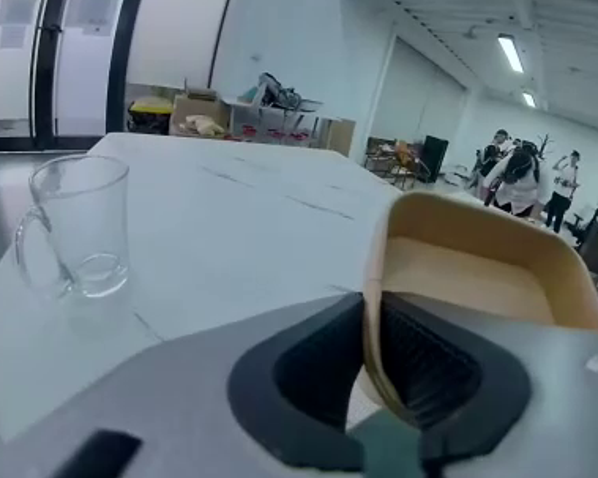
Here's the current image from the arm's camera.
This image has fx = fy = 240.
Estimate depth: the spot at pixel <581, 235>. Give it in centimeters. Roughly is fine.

217 centimetres or so.

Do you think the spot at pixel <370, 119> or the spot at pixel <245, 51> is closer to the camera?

That's the spot at pixel <245, 51>.

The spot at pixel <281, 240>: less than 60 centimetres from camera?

Yes

